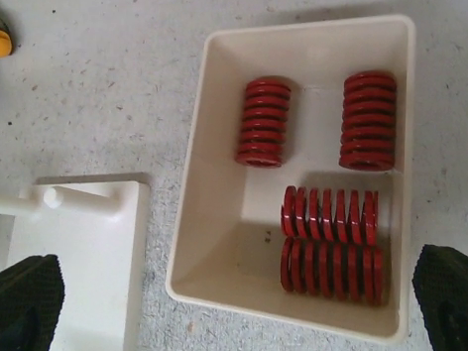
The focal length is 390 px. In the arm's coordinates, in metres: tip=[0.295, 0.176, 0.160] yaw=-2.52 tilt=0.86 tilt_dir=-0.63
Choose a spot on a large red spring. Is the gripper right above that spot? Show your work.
Large red spring: pixel (367, 139)
Spot straight below the gripper: (313, 271)
Error right in the image ≈ 0.034 m
Error up in the image ≈ 0.069 m
Image right, in the arm's axes = (cos(yaw), sin(yaw)) = (cos(-2.52), sin(-2.52)) = (-0.813, -0.582)
Image up, in the arm's axes = (-sin(yaw), cos(yaw)) = (0.582, -0.813)
Move = error right × image right + error up × image up = 0.034 × (-0.813, -0.582) + 0.069 × (0.582, -0.813) = (0.013, -0.076) m
Target = tip + move = (0.295, 0.176) + (0.013, -0.076) = (0.308, 0.100) m
Length of the move = √(0.013² + (-0.076)²) = 0.077 m
Lined up (within 0.02 m)? 0.077 ≥ 0.02, so no
